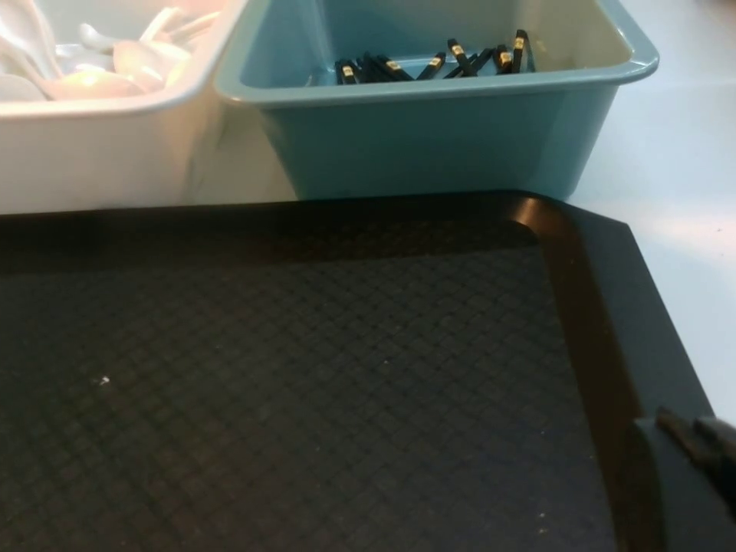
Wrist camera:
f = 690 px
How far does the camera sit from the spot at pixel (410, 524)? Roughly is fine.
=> approximately 26 cm
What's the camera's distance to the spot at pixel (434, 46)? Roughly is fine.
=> approximately 60 cm
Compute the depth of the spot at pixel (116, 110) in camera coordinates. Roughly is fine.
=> approximately 36 cm
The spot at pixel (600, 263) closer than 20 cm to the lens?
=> no
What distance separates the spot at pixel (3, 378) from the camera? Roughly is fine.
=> approximately 34 cm
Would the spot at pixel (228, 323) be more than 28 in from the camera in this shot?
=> no
